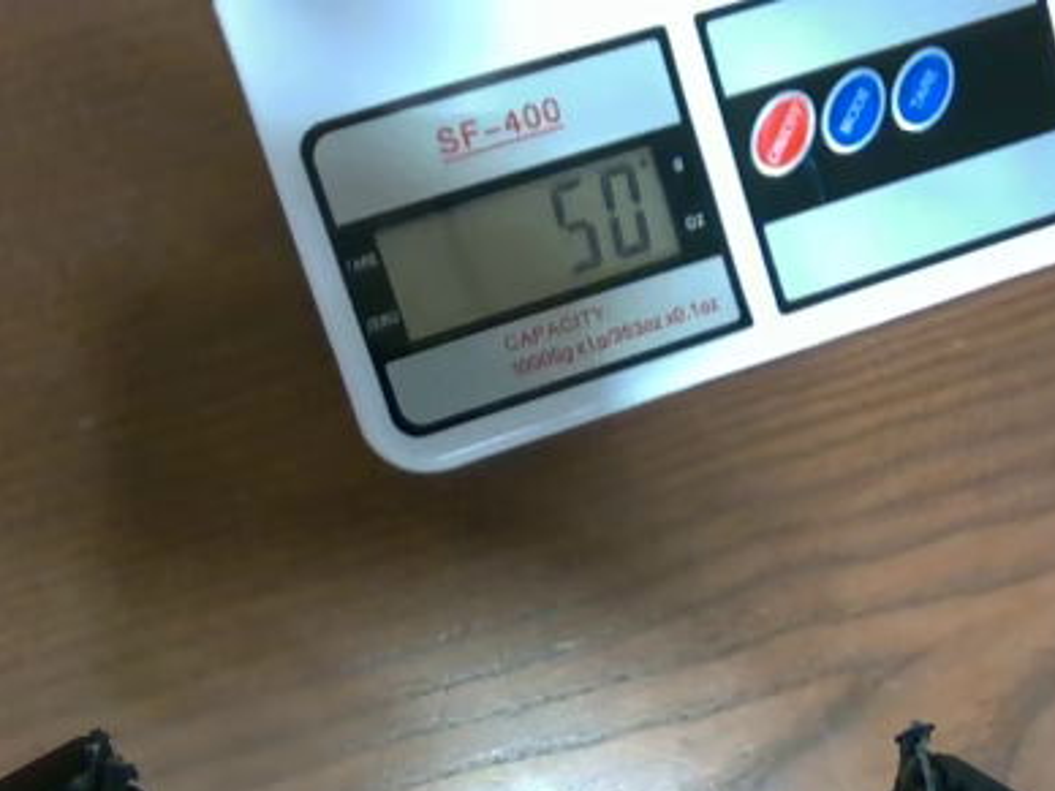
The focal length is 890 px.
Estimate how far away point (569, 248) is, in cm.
15.4
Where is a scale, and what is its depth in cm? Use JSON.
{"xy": [618, 194], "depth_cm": 15.5}
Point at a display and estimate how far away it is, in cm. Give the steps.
Pixel: (572, 229)
Edge pixels: (393, 286), (665, 199)
Size in pixels = sqrt((665 - 393)^2 + (286 - 199)^2) = 286 px
Real size ≈ 5.0 cm
Distance from the camera = focal length * real size / size in pixels = 890 * 5.0 / 286 = 15.6 cm
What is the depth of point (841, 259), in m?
0.163
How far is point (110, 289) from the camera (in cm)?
16.2
